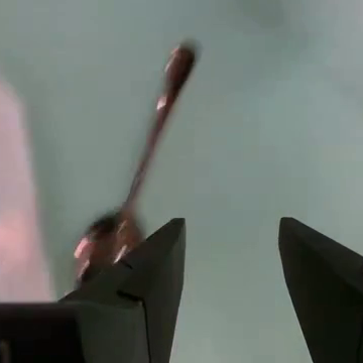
**Question:** Euclidean distance, fingertips → the black-handled spoon near (141, 172)? No need to be exact.
**Answer:** 117 mm, roughly.

